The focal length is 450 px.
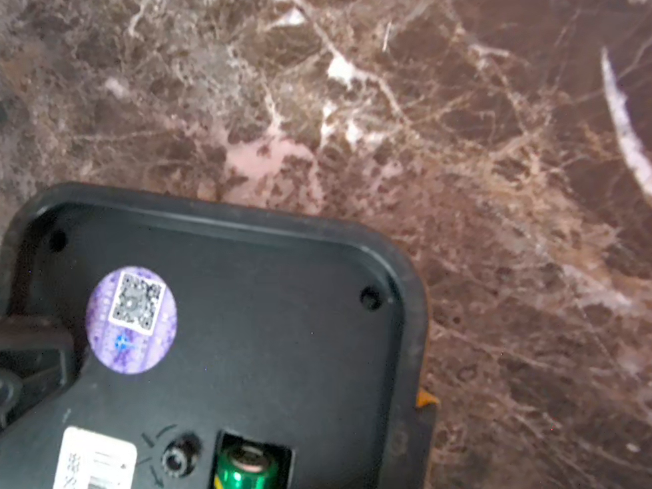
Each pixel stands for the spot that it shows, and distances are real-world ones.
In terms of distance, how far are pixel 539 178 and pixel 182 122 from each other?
0.344 ft

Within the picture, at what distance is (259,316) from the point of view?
0.316ft

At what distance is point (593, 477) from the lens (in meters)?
0.127

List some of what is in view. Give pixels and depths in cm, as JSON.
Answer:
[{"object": "round purple sticker", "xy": [130, 320], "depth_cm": 9.6}, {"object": "green battery", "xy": [242, 487], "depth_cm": 8.7}, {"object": "alarm", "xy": [254, 320], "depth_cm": 9.6}, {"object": "table", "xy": [565, 99], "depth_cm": 14.4}]

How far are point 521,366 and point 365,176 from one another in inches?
2.54

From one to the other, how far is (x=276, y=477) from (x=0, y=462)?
0.220 ft

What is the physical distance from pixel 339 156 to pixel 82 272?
81 millimetres

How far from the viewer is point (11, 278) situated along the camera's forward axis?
0.093 metres

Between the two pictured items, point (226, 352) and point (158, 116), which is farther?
point (158, 116)

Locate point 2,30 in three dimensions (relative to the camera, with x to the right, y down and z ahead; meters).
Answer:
(-0.117, -0.073, 0.150)

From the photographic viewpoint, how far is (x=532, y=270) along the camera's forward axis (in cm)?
13.6

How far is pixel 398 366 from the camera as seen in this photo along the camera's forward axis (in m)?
0.093

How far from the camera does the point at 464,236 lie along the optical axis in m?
0.138

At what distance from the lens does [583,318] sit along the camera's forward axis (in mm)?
134

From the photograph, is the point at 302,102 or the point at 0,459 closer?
the point at 0,459

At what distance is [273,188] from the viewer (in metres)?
0.140

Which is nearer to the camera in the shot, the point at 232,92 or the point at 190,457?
the point at 190,457

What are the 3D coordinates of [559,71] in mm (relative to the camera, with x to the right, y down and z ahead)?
(61, -43, 146)
